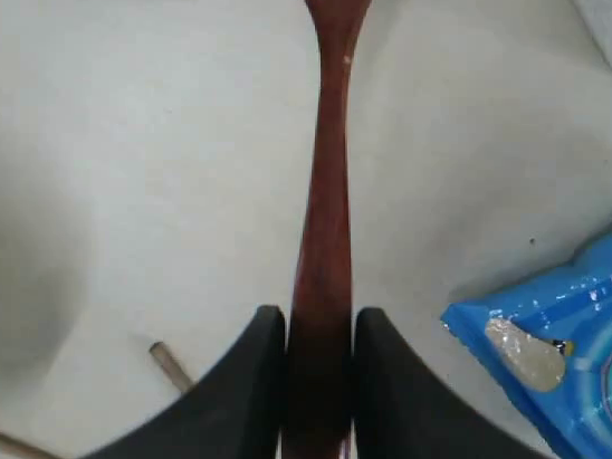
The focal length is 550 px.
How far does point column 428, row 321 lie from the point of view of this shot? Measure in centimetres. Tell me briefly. Point column 428, row 321 is at a depth of 25.3cm.
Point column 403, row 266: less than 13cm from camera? no
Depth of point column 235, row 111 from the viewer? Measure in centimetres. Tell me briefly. From the lens, point column 235, row 111 is about 22.6cm away.
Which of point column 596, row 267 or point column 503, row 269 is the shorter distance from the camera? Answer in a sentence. In the depth comparison of point column 596, row 267 and point column 503, row 269, the closer one is point column 596, row 267.
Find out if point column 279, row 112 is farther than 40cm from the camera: no
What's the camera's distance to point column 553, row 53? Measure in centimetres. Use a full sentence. The distance between the camera and point column 553, row 53 comes out to 22.5cm.
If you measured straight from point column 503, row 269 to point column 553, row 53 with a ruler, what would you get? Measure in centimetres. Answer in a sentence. The distance of point column 503, row 269 from point column 553, row 53 is about 9.4cm.
